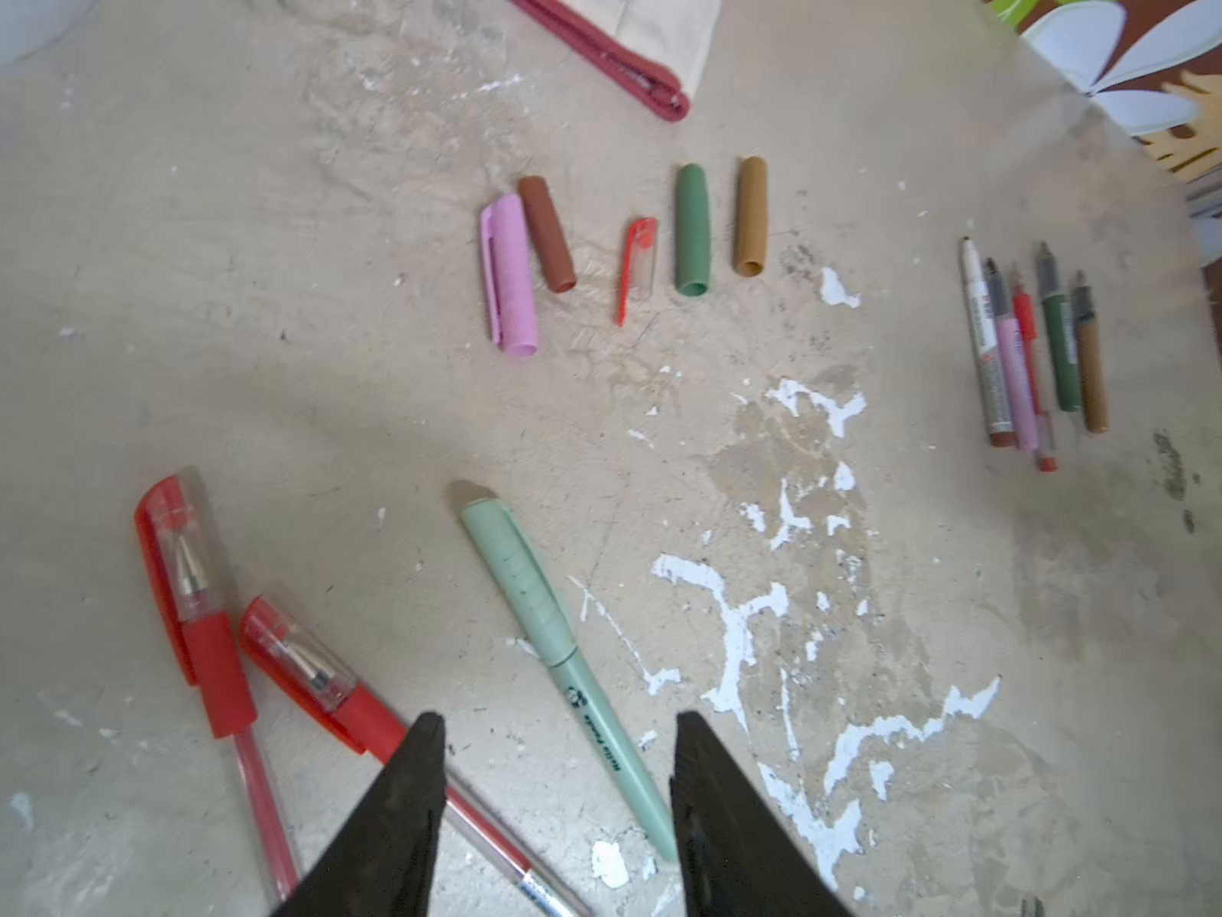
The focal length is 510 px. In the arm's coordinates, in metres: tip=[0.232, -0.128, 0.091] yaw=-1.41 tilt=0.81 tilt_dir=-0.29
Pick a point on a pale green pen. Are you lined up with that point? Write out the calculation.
Pale green pen: at (567, 675)
Going straight down, the gripper lands at: (456, 678)
Gap right in the picture ≈ 0.036 m
Gap up in the picture ≈ 0.000 m
Picture right, in the arm's axes = (cos(yaw), sin(yaw)) = (cos(-1.41), sin(-1.41)) = (0.160, -0.987)
Picture up, in the arm's axes = (-sin(yaw), cos(yaw)) = (0.987, 0.160)
Move = gap right × picture right + gap up × picture up = 0.036 × (0.160, -0.987) + 0.000 × (0.987, 0.160) = (0.006, -0.036) m
Goal = tip + move = (0.232, -0.128) + (0.006, -0.036) = (0.238, -0.164) m
Length of the move = √(0.006² + (-0.036)²) = 0.036 m
Lined up (within 0.02 m)? 0.036 ≥ 0.02, so no
